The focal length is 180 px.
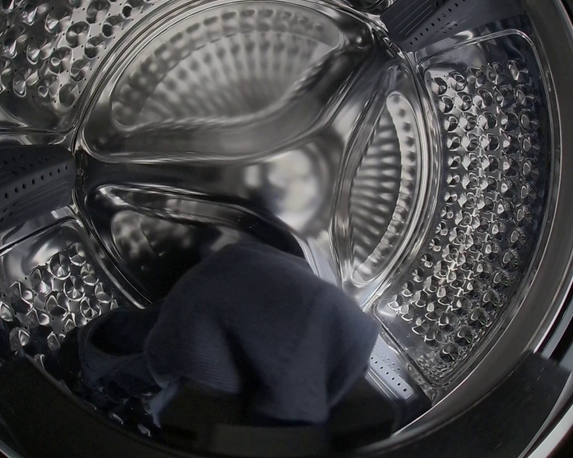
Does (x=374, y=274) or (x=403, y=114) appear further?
(x=374, y=274)

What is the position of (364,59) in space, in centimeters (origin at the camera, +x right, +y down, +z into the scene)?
(10.5, -21.2, 16.7)

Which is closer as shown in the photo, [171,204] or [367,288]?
[171,204]

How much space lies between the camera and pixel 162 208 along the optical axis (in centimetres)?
17.3

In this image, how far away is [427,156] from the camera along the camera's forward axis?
242mm

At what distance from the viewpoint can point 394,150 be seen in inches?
9.47

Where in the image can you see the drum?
(485,152)

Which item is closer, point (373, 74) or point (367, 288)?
point (373, 74)

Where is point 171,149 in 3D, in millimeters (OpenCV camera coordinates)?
(-115, -78, 152)

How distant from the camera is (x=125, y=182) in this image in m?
0.152

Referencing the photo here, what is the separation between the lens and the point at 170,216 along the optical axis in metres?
0.178

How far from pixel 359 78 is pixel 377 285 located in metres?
0.318

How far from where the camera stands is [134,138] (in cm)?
14.0

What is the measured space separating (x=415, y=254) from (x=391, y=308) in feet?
0.325

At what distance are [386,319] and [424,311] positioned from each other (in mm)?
64

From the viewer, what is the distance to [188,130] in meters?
0.152

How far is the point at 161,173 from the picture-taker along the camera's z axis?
0.158m

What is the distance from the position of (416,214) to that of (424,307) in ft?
0.487

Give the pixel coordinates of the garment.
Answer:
(252, 338)
